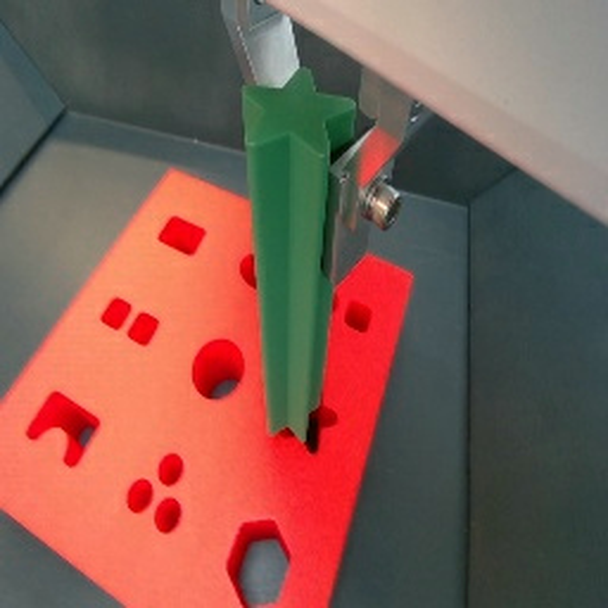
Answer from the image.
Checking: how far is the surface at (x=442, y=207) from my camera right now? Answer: Approximately 392 mm
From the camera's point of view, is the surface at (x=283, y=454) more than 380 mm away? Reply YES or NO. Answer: NO
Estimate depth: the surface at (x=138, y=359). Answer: Approximately 257 mm
